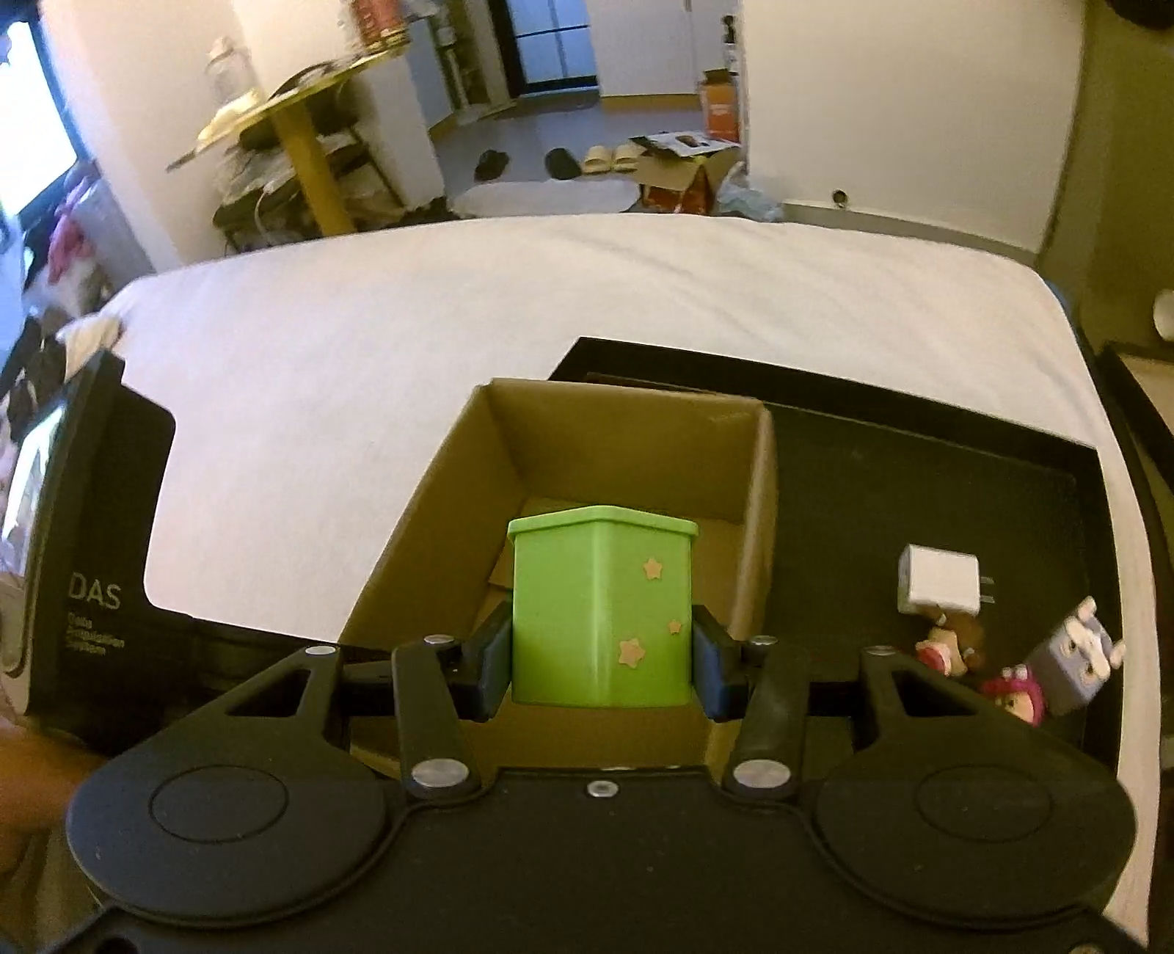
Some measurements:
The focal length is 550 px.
To slide the black tray at x=954, y=478 away from the centre of the photo, which side of it should I push, left or right?
A. right
B. left
B
Pushing the white charger from its left side in the image, would it travel toward the edge or the middle of the photo?
A. the edge
B. the middle
A
